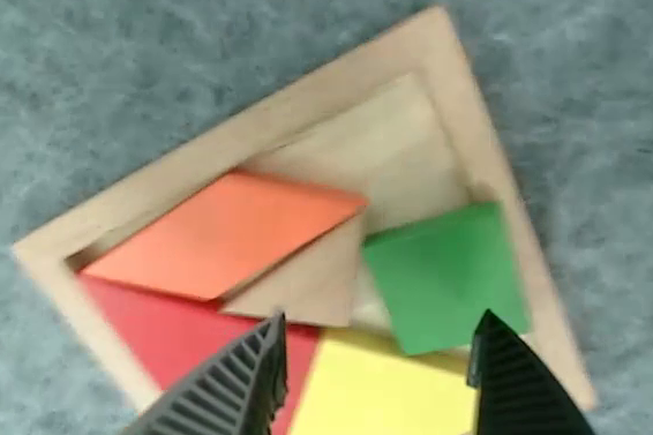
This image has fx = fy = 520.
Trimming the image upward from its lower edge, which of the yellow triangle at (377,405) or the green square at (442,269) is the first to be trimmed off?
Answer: The yellow triangle.
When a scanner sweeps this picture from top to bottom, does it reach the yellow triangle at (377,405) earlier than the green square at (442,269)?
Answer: No.
